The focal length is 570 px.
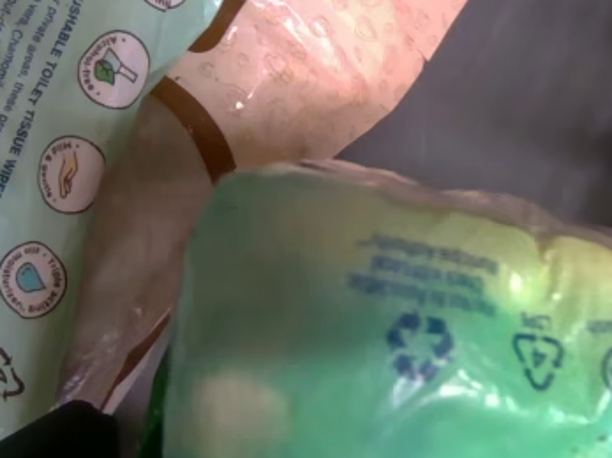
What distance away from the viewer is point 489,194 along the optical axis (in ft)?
0.497

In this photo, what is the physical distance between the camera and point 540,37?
5.86 inches

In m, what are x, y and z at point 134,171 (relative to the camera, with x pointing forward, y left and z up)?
(0.119, 0.035, 0.012)

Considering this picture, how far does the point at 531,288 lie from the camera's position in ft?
0.183

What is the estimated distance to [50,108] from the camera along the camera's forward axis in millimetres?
97

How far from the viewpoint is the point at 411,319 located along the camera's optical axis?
0.055 metres

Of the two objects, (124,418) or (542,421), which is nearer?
(542,421)

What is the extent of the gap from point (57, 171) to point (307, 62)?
0.059 meters

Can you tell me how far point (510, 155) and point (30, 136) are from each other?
115 millimetres

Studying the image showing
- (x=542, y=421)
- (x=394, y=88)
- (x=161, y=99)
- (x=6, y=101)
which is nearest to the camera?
(x=542, y=421)

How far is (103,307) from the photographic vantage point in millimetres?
116

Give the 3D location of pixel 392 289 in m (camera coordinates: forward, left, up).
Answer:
(0.056, -0.009, -0.006)

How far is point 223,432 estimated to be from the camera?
2.27 inches

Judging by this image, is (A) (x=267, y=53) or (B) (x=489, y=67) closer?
(A) (x=267, y=53)

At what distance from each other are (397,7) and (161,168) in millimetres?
68

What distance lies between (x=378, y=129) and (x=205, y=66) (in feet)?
0.153

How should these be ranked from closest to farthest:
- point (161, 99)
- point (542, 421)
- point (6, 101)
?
point (542, 421), point (6, 101), point (161, 99)

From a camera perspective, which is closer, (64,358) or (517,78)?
(64,358)

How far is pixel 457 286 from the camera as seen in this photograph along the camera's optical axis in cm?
5.6

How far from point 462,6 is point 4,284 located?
0.122 m

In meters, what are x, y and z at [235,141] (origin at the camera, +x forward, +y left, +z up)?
(0.127, 0.015, 0.019)

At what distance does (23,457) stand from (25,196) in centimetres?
4.2

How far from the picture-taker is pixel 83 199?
0.326 ft
